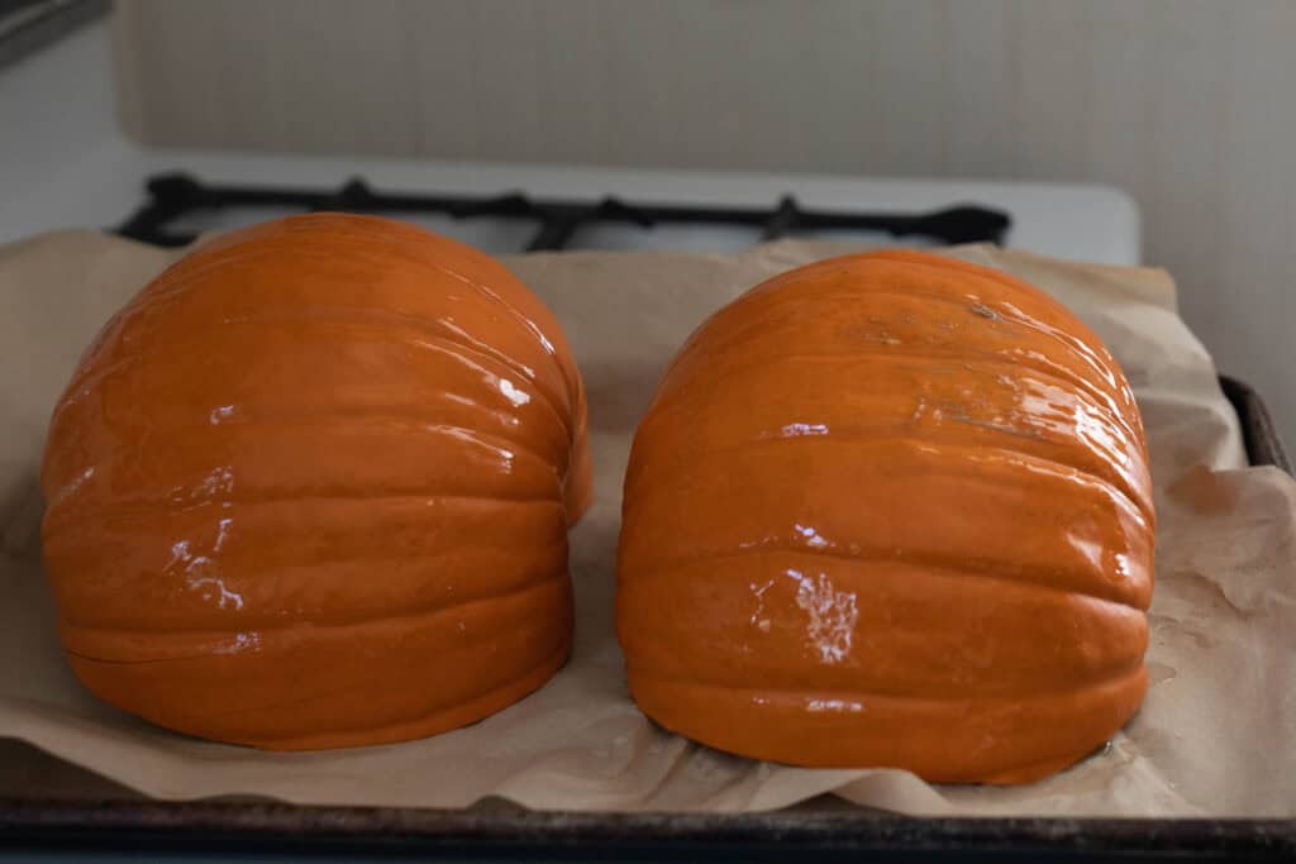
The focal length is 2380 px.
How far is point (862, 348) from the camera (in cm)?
79.4
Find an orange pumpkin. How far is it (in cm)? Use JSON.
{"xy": [318, 490], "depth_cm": 78.8}
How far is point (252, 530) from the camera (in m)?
0.784
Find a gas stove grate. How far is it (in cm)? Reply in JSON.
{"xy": [542, 213], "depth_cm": 127.9}
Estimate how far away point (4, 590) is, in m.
0.911
